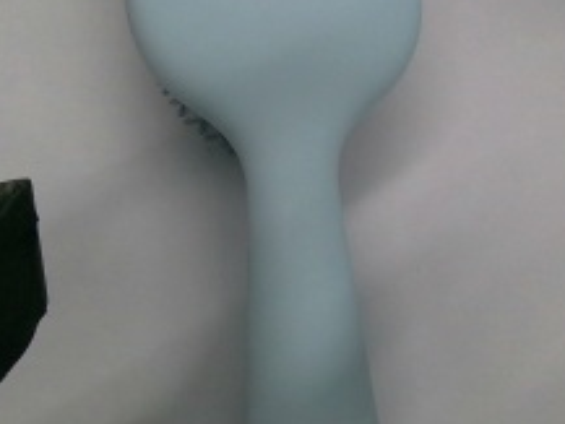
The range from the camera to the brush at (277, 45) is 13 centimeters.
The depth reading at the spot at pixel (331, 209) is 12 centimeters.
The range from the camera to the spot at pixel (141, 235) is 15 centimeters.
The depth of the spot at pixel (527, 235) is 16 centimeters.
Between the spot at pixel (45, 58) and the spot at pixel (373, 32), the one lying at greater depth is the spot at pixel (45, 58).
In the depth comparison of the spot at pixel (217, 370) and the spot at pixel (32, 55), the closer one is the spot at pixel (217, 370).
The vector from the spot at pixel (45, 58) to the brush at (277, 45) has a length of 7 centimeters.
